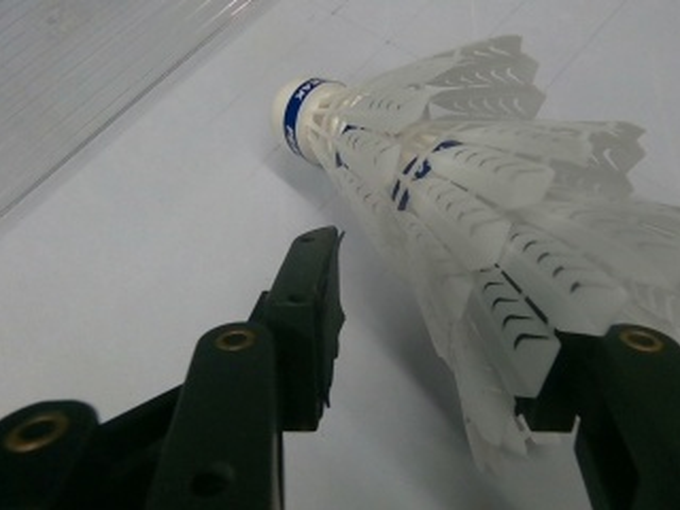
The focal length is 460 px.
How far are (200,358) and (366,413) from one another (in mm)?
68

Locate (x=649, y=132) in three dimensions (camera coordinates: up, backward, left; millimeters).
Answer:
(39, -138, -98)

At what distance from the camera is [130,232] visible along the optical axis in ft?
0.54

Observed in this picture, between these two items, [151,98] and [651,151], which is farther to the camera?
[151,98]

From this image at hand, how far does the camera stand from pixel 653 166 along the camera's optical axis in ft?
0.44

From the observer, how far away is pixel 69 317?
15.7cm

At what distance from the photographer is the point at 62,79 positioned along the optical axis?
0.20m

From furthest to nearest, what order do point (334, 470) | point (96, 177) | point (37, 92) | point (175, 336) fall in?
point (37, 92) > point (96, 177) > point (175, 336) > point (334, 470)

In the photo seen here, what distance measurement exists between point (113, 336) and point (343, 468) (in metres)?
0.08

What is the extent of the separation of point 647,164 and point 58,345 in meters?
0.19

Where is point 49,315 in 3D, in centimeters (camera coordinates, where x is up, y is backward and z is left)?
(-2.0, -15.9, 9.5)

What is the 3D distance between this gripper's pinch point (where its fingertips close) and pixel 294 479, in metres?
0.06

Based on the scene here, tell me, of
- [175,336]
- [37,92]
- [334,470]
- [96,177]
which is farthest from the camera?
[37,92]

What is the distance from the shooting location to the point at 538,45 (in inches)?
6.36

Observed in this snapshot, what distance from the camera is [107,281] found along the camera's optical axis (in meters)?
0.16

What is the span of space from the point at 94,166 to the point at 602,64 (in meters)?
0.19

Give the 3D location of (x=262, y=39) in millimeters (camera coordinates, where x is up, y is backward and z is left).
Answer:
(89, -192, 31)

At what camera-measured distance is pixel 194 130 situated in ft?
0.59

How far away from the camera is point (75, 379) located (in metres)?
0.15

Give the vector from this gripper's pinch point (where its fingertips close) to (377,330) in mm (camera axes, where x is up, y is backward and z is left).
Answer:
(-15, -21, 6)

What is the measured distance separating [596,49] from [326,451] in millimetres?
159

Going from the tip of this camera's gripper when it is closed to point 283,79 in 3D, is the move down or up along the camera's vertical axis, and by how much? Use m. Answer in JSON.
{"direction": "up", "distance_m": 0.074}

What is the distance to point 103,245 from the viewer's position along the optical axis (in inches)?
6.53

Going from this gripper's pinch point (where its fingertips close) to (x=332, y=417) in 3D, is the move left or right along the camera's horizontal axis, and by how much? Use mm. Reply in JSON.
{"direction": "left", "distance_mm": 19}

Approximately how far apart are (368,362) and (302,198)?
59 mm

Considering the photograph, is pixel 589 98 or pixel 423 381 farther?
pixel 589 98

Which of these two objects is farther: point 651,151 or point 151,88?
point 151,88
